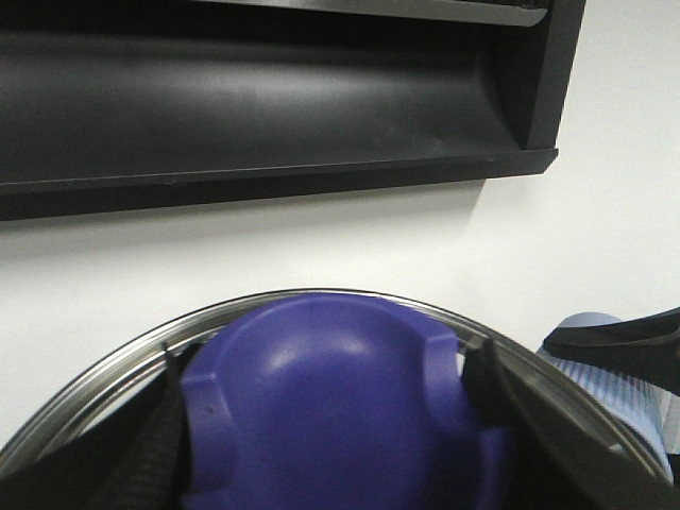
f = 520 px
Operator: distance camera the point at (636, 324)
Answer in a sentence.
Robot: The camera depth at the point at (636, 324) is 29.6cm.
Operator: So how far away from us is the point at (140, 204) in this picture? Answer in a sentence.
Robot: From the lens, the point at (140, 204) is about 31.7cm away.
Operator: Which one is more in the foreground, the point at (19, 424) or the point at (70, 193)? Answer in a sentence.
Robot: Checking the point at (19, 424) against the point at (70, 193), the one with less depth is the point at (70, 193).
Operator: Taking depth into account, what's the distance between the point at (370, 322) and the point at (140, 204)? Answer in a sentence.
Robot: The direct distance between the point at (370, 322) and the point at (140, 204) works out to 25.1cm.
